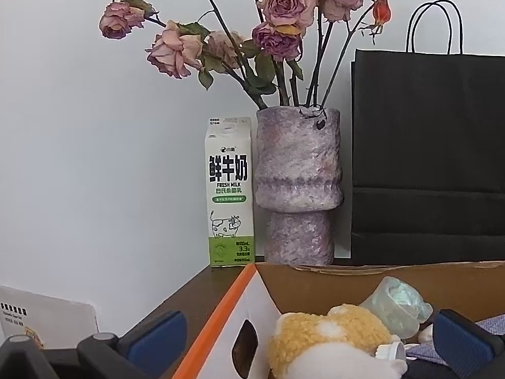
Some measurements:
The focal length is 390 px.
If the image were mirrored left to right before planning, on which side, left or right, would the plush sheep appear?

left

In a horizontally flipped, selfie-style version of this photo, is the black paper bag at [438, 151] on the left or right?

left

